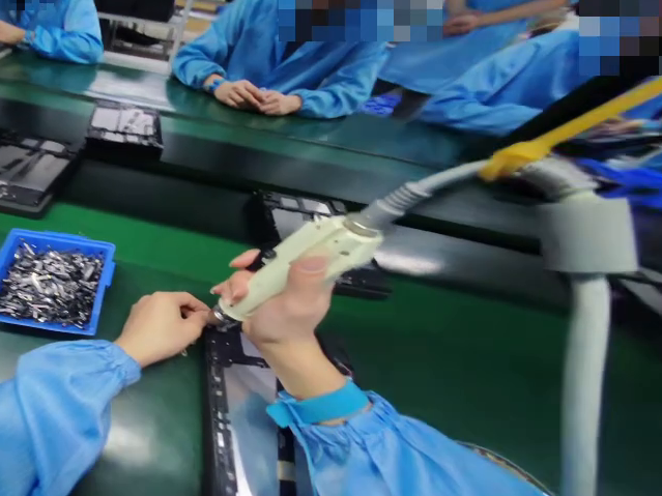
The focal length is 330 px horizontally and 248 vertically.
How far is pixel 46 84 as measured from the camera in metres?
0.83

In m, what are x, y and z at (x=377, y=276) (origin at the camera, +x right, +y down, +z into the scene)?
(0.059, 0.053, 0.605)

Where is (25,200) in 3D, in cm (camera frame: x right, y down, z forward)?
(-39.2, -10.1, 36.3)

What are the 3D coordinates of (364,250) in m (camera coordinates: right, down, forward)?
(0.019, 0.002, 0.248)

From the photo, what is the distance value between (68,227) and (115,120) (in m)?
0.41

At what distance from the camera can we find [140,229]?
1.554 feet

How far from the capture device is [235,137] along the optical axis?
1.05m

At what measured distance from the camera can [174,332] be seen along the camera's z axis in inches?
11.46

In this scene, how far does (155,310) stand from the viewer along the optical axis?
29.3 cm

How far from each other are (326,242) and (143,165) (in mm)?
524

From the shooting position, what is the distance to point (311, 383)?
282 mm

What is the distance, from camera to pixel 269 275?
0.28m

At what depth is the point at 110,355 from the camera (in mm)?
229

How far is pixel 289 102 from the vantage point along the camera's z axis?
1.04 metres

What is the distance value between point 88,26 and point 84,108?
0.53 meters
